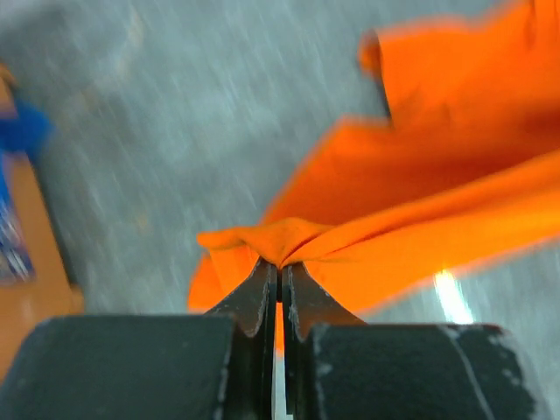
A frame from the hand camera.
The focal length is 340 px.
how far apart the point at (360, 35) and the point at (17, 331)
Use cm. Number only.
39
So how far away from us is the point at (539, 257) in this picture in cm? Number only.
31
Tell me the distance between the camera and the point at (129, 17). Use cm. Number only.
36
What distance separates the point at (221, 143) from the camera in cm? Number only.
34
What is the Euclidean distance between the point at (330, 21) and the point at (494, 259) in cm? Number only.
28
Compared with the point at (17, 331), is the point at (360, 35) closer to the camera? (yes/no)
no
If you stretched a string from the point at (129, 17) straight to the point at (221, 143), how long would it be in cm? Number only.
17
